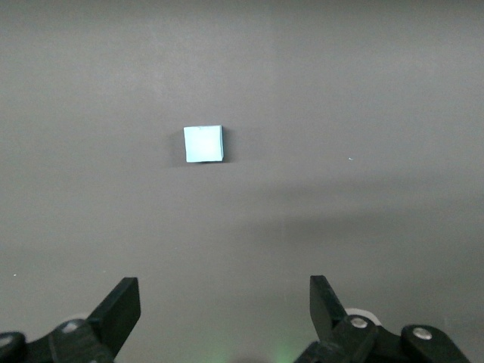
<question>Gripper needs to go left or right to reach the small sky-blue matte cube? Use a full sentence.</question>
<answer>Relative to the end effector, the small sky-blue matte cube falls on the left.</answer>
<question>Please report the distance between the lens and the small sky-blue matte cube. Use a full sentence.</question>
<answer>From the viewpoint of this photo, the small sky-blue matte cube is 19.8 inches away.</answer>
